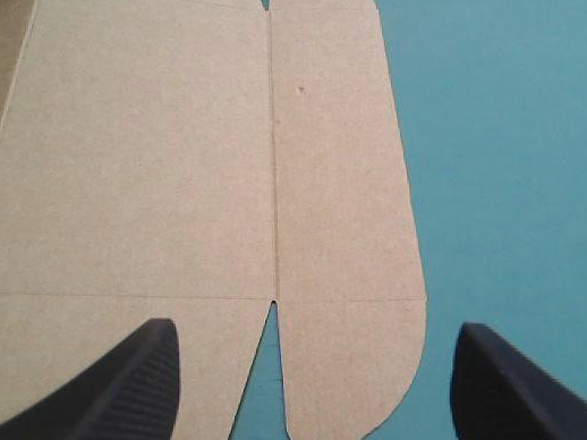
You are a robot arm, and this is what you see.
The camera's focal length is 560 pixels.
Relative to the camera, the point at [343, 79] sits at a depth of 45.9 cm.
The camera is separated from the point at [258, 145] by 42.3 cm.
For the point at [254, 140] versus the point at [66, 321], the deeper object is the point at [254, 140].
Of the point at [550, 30] and the point at [442, 388], the camera is closer to the point at [442, 388].
From the viewpoint of this photo, the point at [218, 19] is 48.8 cm away.
A straight line from the point at [550, 30] to the point at [218, 19] would be 29.5 cm long.
